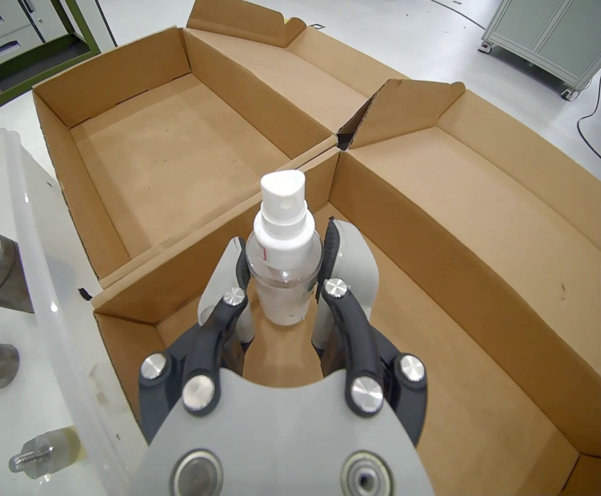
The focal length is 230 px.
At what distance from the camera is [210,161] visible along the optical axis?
0.876 ft

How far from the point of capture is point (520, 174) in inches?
9.86

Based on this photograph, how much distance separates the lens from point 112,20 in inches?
76.08

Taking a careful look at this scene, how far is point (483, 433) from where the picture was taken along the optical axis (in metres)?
0.150

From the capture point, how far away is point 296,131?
0.234 metres

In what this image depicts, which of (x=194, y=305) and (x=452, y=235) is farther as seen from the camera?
(x=194, y=305)

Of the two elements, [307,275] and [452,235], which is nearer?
[307,275]

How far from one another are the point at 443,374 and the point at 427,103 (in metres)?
0.261

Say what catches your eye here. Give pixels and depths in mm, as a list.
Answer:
- spray bottle [282,220]: 85 mm

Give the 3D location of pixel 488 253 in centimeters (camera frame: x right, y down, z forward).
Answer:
(13.6, 1.1, 14.8)

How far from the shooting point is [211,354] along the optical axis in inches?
2.65

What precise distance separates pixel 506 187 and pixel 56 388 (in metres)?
0.473

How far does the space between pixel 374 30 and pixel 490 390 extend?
2.614m

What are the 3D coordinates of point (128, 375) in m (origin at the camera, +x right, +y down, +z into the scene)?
(-0.092, 0.077, 0.120)

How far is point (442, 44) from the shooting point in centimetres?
176.5

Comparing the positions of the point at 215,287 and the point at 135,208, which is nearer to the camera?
the point at 215,287

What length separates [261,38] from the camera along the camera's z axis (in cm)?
37.5

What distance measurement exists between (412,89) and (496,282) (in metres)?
0.174
